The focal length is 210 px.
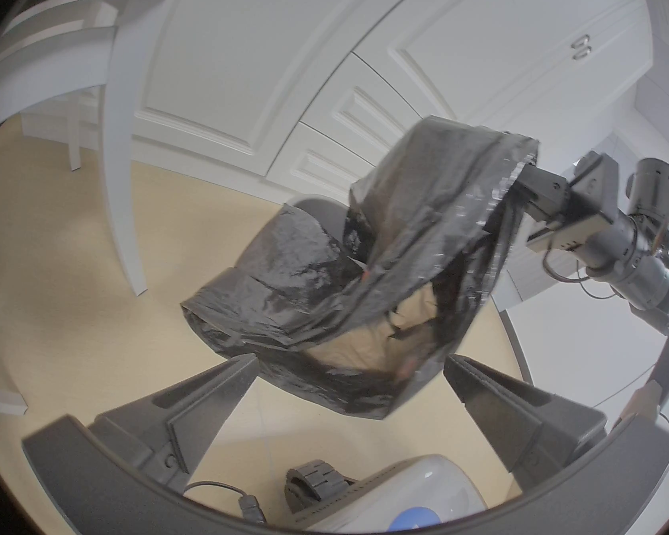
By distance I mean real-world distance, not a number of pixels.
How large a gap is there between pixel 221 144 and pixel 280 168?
0.158 meters

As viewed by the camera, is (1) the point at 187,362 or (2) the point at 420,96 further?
(2) the point at 420,96

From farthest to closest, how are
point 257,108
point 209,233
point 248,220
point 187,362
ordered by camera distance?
1. point 248,220
2. point 209,233
3. point 257,108
4. point 187,362

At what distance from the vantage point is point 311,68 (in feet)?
0.962

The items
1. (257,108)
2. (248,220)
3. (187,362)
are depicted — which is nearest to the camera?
(187,362)

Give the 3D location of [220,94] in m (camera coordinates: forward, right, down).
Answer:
(0.301, -0.235, -0.337)

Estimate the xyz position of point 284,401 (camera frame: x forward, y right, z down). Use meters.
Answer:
(0.362, -0.101, 0.262)

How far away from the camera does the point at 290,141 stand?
0.434 m

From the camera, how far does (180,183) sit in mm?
431

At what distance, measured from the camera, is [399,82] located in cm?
33.0

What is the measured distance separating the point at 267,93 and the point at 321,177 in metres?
0.261

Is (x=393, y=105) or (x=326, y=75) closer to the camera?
(x=326, y=75)

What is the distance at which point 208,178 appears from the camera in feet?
1.551

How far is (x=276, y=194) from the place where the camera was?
22.67 inches

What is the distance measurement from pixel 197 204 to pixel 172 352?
0.339m

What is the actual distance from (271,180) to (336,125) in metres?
0.224

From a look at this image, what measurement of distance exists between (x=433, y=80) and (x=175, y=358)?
2.476ft

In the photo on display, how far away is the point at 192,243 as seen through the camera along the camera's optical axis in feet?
1.304

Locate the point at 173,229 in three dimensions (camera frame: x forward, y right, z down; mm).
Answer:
(380, -351, -77)

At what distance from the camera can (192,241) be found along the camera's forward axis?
39.8cm

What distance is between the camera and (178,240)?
1.242 feet

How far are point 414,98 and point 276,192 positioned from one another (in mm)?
443
